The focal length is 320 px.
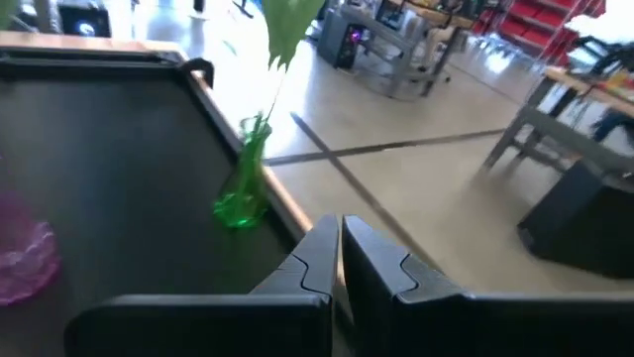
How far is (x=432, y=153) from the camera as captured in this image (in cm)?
251.7

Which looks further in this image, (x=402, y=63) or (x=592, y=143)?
(x=402, y=63)

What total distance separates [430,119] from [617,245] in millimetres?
1667

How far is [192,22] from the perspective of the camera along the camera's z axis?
340.6cm

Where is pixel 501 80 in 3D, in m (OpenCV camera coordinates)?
(2.841, -1.433, 4.849)

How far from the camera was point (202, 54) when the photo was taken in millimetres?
2846

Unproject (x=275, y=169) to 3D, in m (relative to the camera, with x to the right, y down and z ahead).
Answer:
(-0.227, -0.035, 1.864)

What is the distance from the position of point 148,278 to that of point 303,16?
0.29m

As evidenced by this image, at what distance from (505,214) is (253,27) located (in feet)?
10.87

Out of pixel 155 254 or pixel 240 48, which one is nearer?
pixel 155 254

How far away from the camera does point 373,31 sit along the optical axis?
3164 millimetres

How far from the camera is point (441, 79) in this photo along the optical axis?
4.06 m

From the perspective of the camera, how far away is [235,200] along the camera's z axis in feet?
1.21

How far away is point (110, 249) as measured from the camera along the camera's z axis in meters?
0.32

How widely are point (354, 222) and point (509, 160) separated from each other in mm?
3177

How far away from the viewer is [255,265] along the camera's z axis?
35.1cm

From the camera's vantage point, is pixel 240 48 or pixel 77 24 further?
pixel 240 48

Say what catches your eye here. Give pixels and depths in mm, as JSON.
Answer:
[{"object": "green vase", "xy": [240, 188], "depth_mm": 363}]
